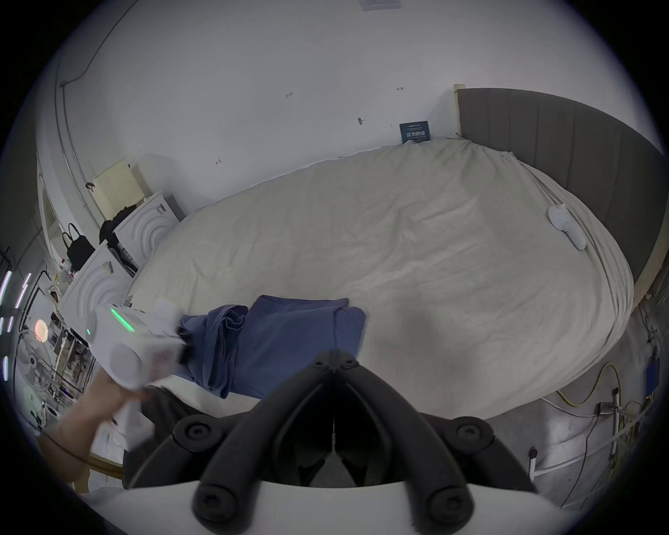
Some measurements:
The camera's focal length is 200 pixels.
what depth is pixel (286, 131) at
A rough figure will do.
39 in
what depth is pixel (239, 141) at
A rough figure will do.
40 in
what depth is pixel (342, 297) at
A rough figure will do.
13 in
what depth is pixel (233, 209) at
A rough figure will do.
33 in
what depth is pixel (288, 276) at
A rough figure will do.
15 in
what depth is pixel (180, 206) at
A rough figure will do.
54 in
